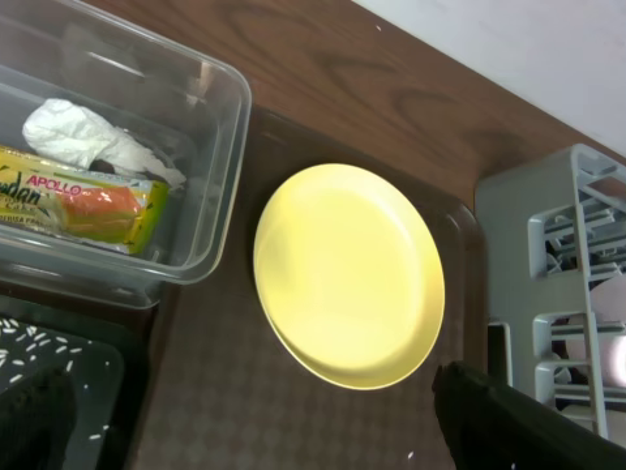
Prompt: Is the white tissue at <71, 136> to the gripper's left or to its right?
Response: left

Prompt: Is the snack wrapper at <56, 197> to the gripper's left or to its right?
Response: left

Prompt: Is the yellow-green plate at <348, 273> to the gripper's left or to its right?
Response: right

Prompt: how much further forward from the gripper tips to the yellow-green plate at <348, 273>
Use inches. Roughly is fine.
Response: 10in

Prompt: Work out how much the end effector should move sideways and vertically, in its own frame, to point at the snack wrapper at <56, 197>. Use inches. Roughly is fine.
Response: 5in left, then 1in down

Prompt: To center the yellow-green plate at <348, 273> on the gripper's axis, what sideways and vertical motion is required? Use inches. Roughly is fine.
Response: 3in right, then 5in down

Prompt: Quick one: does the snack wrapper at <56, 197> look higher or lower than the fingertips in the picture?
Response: higher

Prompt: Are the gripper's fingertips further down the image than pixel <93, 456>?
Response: no

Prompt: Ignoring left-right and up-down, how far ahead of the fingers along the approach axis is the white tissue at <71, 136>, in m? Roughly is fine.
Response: 0.20m

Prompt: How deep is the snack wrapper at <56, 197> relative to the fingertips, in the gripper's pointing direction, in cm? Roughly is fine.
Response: 18cm

